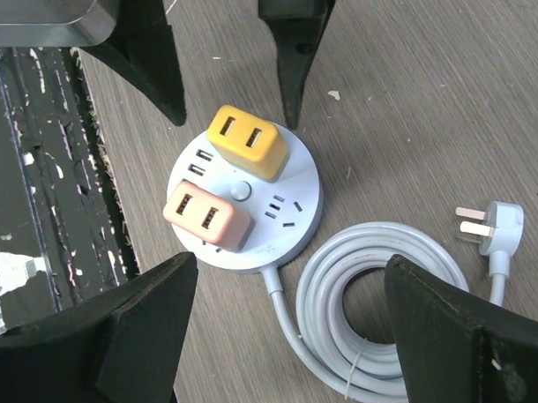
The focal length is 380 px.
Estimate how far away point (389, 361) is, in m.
0.22
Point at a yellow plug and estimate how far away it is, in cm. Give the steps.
Location: (246, 140)
Edge pixels: (211, 124), (286, 160)
Size in pixels = sqrt((286 - 211)^2 + (160 - 124)^2) = 83 px
Real size ≈ 5.0 cm
Depth = focal length * real size / size in pixels = 380 * 5.0 / 83 = 22.9 cm
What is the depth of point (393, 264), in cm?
13.7
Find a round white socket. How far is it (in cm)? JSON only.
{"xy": [282, 203], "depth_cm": 25.6}
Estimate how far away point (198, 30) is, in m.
0.33
